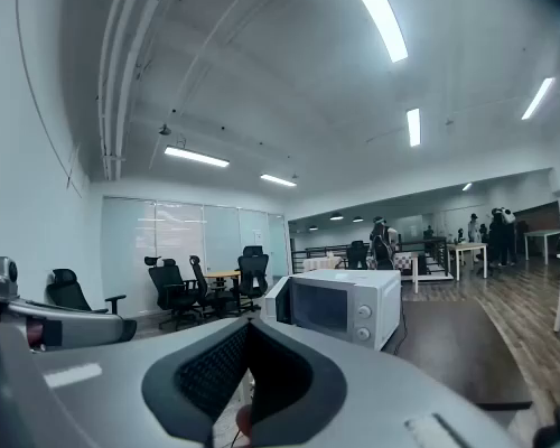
Need to know how much deeper point <294, 202> is than the microwave at <342, 307>. I need it in meters. Answer: Around 5.49 meters
Find out if point <212, 222> is farther than 2 meters from the camera Answer: Yes
Find the real distance, not the image one, between point <161, 269> and the microwave at <342, 307>. I need it in meters. Answer: Around 2.90 meters
Please report the distance between the lens and point <328, 98>. I need it in meters. Answer: Around 2.75 meters
